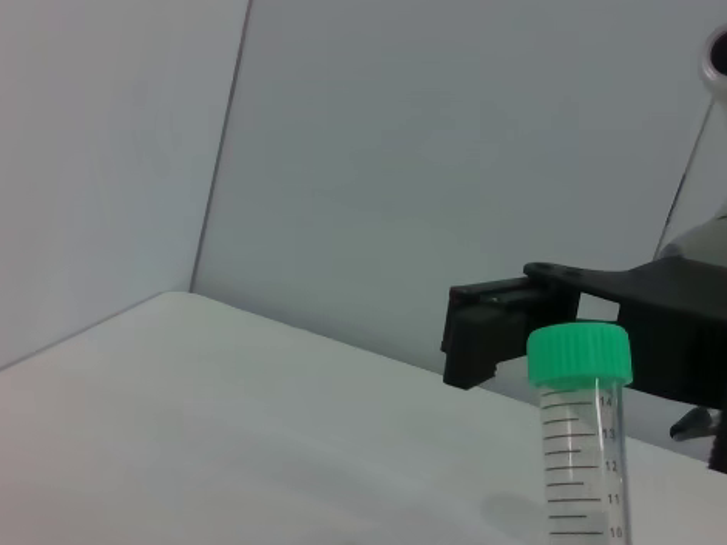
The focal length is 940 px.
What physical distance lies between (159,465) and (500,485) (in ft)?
0.772

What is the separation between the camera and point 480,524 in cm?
57.7

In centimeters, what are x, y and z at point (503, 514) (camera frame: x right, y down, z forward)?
(9.0, 15.6, 59.9)

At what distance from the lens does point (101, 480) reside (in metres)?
0.508

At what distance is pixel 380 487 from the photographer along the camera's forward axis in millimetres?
590

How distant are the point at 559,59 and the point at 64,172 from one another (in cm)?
39.3

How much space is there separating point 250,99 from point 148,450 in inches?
14.47

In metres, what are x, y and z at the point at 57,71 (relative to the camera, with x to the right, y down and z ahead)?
(-0.176, -0.115, 0.551)

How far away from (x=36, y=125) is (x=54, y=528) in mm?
230

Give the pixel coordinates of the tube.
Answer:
[582,474]

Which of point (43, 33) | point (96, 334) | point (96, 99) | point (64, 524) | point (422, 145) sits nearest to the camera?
point (64, 524)

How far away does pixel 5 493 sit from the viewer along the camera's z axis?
0.472 meters

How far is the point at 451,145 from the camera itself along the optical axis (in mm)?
789

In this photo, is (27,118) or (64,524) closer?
(64,524)

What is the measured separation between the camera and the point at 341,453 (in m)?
0.620

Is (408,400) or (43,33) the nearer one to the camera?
(43,33)

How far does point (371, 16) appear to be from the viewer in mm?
781

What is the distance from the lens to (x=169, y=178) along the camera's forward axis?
2.442 feet
